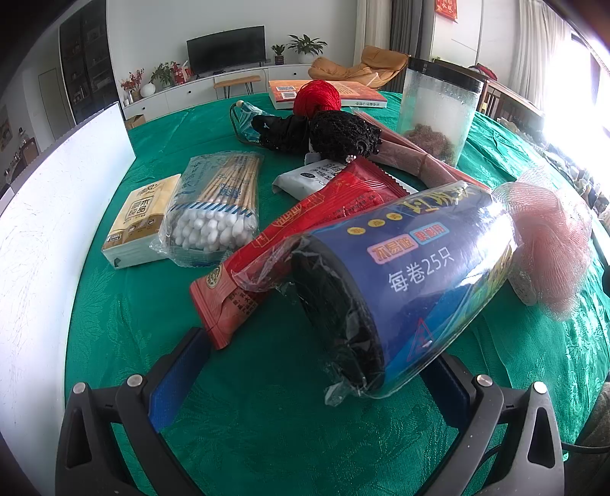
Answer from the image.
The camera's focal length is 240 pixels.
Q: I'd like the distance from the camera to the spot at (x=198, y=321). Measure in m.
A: 0.119 meters
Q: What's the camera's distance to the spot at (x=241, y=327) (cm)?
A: 11.7 centimeters
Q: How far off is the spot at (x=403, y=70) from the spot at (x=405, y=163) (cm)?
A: 268.0 centimeters
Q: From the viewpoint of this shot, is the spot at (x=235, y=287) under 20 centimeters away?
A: yep
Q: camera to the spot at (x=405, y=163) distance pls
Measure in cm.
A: 19.7 centimeters
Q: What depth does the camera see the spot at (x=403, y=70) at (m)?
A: 1.748 meters
